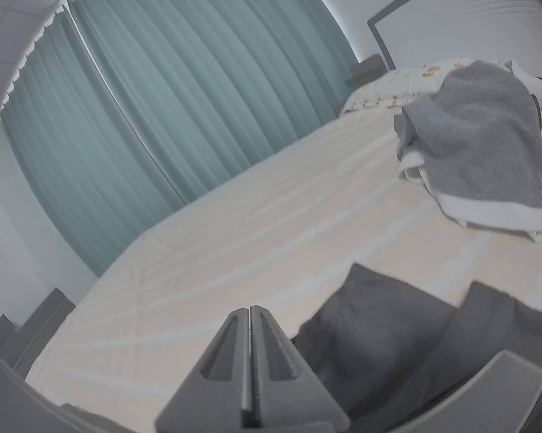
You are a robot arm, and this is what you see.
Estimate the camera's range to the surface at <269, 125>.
47.5 inches
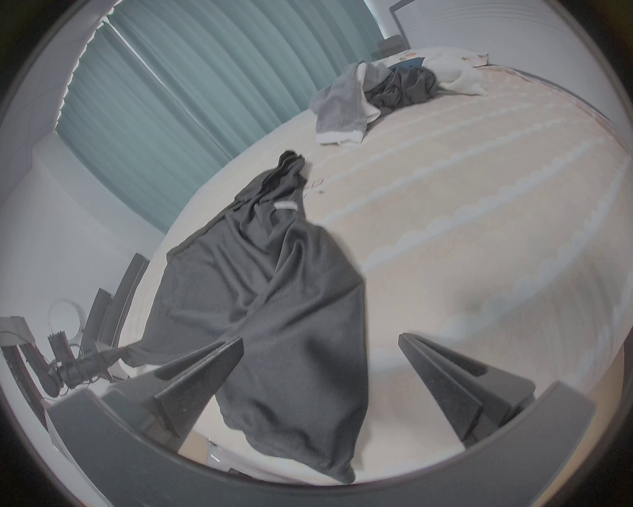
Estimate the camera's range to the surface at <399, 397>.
3.0 inches
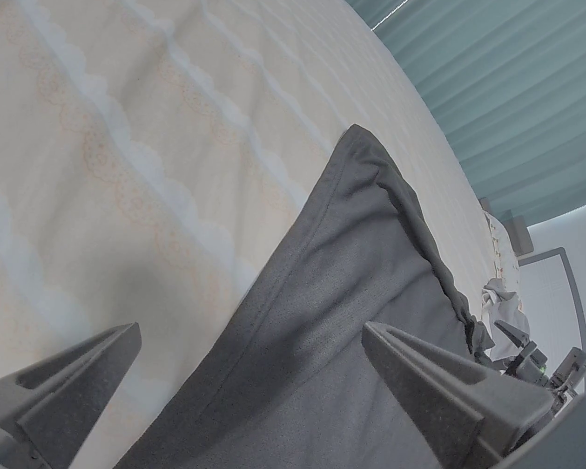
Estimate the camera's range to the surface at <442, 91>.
46.7 inches
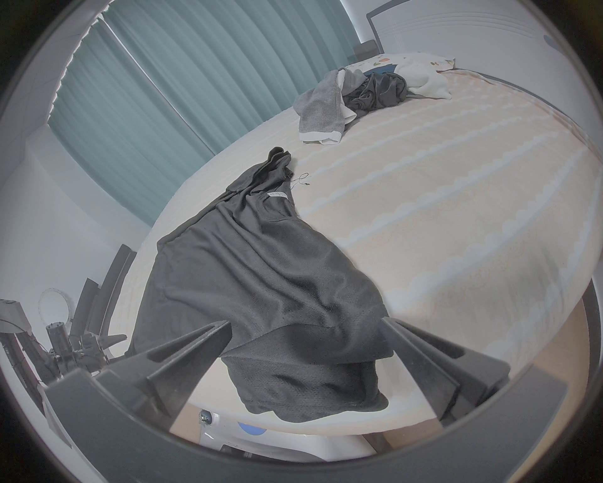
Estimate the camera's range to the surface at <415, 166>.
7.0 inches
